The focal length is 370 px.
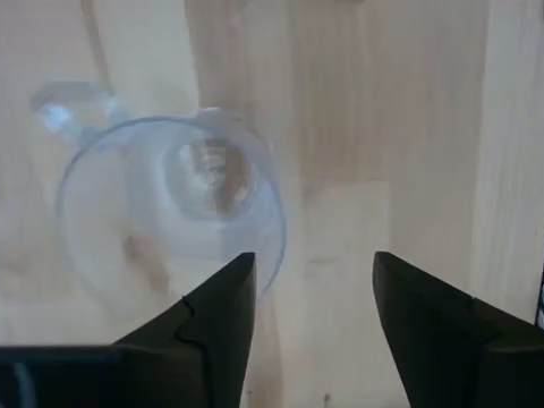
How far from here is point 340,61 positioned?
0.176 meters

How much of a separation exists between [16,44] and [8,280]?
0.131 metres

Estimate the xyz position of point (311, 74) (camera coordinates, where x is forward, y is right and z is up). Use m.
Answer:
(0.178, 0.019, 0.063)

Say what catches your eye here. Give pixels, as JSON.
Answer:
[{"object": "clear glass", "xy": [172, 210]}]

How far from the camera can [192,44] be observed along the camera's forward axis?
0.575ft

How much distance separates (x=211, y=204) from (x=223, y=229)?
0.016 meters

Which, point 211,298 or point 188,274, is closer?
point 211,298

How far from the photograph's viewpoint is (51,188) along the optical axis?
19.9 centimetres

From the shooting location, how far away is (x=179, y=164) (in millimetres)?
194

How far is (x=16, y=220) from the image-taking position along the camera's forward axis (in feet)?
0.673

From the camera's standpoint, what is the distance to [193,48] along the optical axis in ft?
0.577

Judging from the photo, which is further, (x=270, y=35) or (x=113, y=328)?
(x=113, y=328)

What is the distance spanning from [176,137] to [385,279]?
0.135 meters

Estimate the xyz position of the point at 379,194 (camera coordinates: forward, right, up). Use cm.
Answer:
(19.7, 5.8, 0.5)

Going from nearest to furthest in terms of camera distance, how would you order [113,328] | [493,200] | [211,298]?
[211,298]
[493,200]
[113,328]

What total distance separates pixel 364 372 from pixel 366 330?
3.3 cm

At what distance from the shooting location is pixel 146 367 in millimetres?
40

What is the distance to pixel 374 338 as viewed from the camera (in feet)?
0.741
